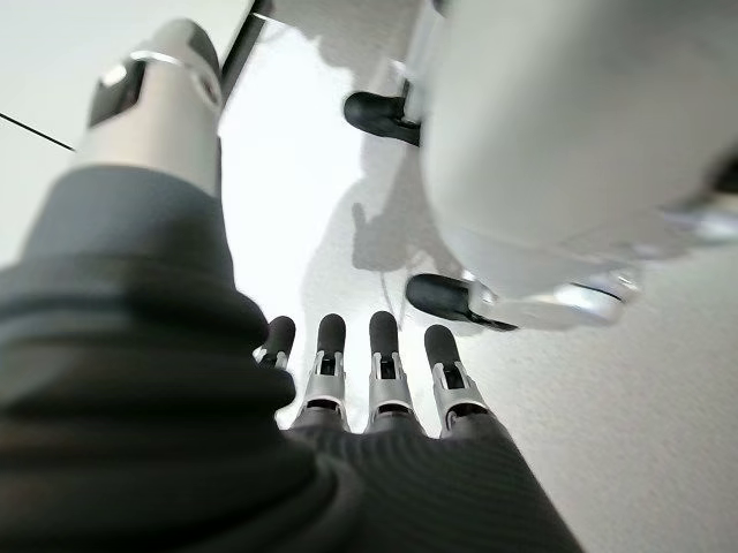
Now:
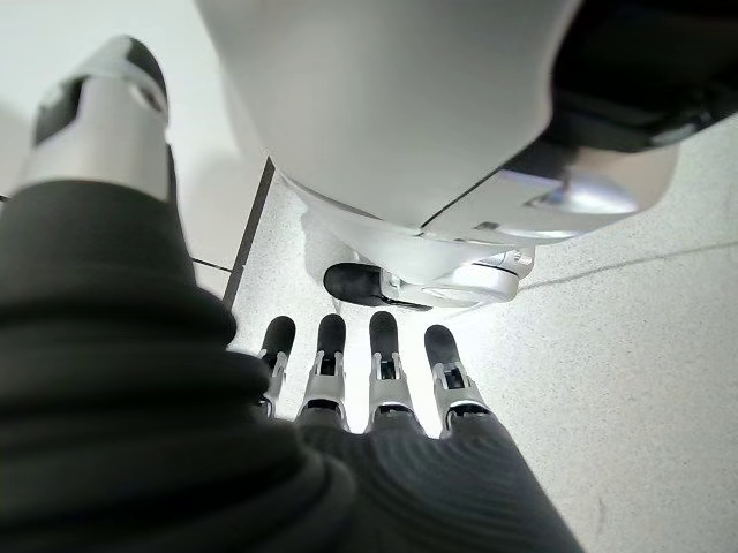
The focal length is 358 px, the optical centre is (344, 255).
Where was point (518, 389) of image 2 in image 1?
[415, 330]
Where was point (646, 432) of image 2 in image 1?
[530, 385]
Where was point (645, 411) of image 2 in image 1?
[533, 367]
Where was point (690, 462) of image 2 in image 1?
[570, 420]
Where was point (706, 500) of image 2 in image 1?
[581, 459]
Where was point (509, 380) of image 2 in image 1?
[408, 321]
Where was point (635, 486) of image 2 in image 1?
[511, 432]
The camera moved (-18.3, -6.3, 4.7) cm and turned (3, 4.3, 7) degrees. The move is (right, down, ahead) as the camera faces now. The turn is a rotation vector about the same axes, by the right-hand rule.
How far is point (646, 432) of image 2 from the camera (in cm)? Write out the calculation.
In image 1: (530, 385)
Lens distortion: too large to triangulate
Depth ≈ 58.6 cm
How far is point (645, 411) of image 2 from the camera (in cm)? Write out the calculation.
In image 1: (533, 367)
Lens distortion: too large to triangulate
Depth ≈ 59.1 cm
